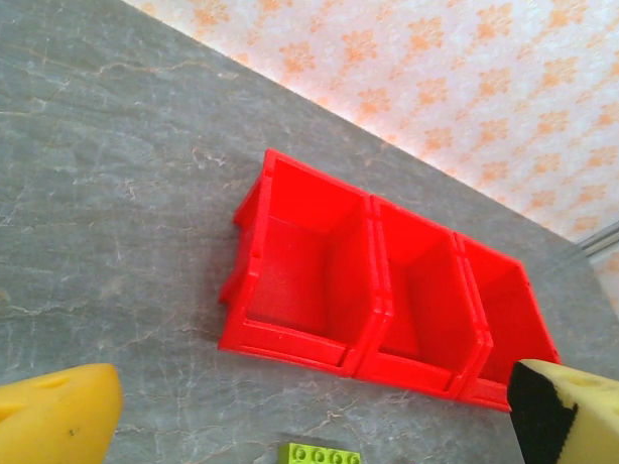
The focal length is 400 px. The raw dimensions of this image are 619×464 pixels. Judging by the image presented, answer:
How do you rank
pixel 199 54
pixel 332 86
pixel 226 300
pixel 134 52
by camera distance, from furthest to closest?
pixel 332 86 > pixel 199 54 > pixel 134 52 > pixel 226 300

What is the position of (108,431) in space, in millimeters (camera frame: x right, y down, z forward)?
(-47, 46, 90)

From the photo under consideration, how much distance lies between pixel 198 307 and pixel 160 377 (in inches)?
2.57

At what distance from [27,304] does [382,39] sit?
1.788 feet

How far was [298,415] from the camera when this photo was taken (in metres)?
0.327

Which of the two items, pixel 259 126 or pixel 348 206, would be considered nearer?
pixel 348 206

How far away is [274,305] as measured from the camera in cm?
37.2

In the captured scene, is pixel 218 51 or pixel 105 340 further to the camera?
pixel 218 51

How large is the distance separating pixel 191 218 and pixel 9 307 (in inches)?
6.35

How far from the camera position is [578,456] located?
7.0 centimetres

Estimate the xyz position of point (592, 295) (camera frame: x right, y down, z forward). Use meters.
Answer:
(0.545, 0.122, 0.760)

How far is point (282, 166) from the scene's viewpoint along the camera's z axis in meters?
0.377

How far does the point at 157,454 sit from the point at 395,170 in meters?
0.509

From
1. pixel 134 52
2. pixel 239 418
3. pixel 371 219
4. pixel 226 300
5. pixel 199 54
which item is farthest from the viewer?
pixel 199 54

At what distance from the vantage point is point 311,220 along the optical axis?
438mm

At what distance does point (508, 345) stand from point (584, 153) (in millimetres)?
458

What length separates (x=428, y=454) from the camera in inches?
14.57

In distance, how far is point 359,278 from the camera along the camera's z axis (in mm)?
364

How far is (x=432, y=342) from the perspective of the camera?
0.422 m

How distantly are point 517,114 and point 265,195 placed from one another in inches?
21.17

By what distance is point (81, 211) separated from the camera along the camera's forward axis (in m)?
0.329

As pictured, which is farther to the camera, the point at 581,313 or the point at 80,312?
the point at 581,313

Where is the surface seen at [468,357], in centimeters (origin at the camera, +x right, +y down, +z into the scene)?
(15.2, 12.0, 37.7)
